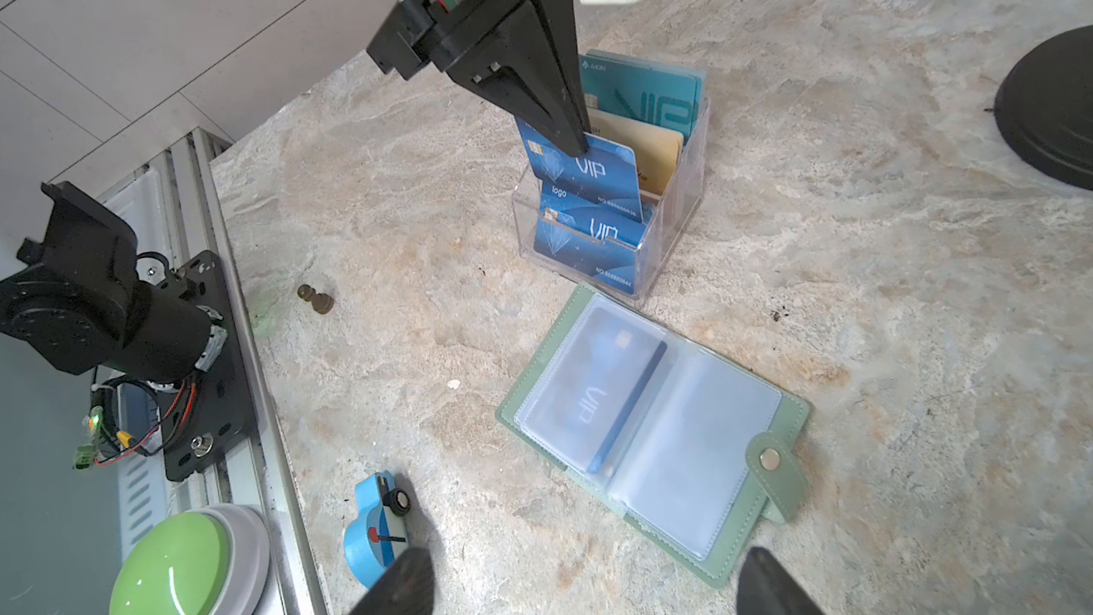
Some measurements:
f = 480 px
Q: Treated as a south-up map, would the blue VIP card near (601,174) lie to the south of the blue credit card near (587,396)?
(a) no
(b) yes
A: (b)
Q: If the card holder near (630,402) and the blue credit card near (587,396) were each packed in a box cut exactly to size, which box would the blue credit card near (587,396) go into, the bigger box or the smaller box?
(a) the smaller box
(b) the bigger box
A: (a)
